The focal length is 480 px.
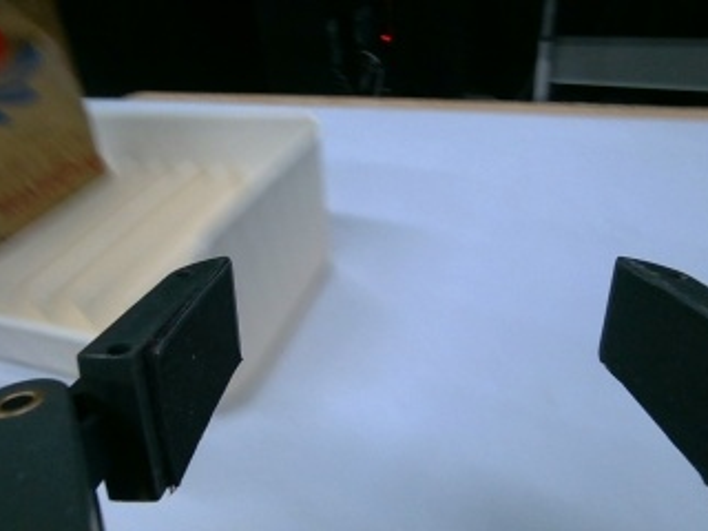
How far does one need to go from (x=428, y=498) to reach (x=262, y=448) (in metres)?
0.07

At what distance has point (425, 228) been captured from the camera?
0.32 meters

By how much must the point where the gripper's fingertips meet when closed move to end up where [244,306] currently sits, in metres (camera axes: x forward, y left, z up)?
(0.104, 0.063, -0.012)

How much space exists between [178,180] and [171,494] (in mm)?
179

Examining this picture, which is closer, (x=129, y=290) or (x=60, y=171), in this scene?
(x=129, y=290)

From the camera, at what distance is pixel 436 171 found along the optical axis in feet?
1.24

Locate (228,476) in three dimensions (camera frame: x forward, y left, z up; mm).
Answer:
(205, 52, -89)

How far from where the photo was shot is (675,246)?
271mm

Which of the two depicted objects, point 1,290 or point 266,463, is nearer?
point 266,463

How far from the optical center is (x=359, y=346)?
0.819 ft

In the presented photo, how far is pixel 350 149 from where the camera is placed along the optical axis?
430 mm

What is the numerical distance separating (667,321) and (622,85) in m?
1.76

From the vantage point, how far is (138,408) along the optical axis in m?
0.07

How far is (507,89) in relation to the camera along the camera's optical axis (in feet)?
5.42

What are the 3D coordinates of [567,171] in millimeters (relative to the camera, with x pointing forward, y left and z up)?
(352, -160, 71)

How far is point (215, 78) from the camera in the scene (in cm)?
158.4

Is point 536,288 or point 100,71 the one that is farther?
point 100,71

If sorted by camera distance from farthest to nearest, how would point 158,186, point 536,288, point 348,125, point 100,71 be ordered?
point 100,71, point 348,125, point 158,186, point 536,288

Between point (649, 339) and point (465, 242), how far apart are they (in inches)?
8.82

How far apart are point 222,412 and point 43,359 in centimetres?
9.4

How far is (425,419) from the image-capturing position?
0.693 ft

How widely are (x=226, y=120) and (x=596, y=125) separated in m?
0.31

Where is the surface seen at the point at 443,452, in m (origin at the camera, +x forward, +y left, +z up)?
(0.198, -0.037, -0.078)

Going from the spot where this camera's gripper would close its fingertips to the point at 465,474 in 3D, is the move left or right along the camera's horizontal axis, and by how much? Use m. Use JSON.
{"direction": "right", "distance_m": 0.030}

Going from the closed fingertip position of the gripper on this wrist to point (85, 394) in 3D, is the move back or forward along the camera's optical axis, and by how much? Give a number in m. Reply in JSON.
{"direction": "back", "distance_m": 0.046}

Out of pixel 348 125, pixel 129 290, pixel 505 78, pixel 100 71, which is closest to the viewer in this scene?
pixel 129 290

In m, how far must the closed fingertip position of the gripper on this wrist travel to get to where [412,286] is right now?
0.17
